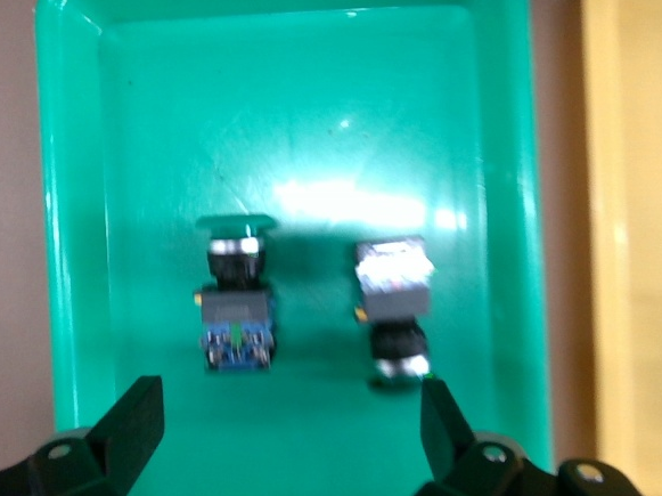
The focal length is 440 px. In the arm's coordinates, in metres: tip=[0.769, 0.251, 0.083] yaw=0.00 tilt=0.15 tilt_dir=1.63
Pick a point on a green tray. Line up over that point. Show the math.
Green tray: pixel (300, 103)
Where the gripper would land: (306, 342)
Gap right in the picture ≈ -0.002 m
Gap up in the picture ≈ 0.134 m
Picture right, in the arm's axes = (cos(yaw), sin(yaw)) = (cos(0.00), sin(0.00)) = (1.000, 0.000)
Picture up, in the arm's axes = (-sin(yaw), cos(yaw)) = (0.000, 1.000)
Move = gap right · picture right + gap up · picture up = -0.002 · (1.000, 0.000) + 0.134 · (0.000, 1.000) = (-0.002, 0.134) m
Goal = tip + move = (0.769, 0.251) + (-0.002, 0.134) = (0.767, 0.385) m
Length of the move = √((-0.002)² + 0.134²) = 0.134 m
Lined up to begin with (within 0.02 m)? 0.134 ≥ 0.02, so no
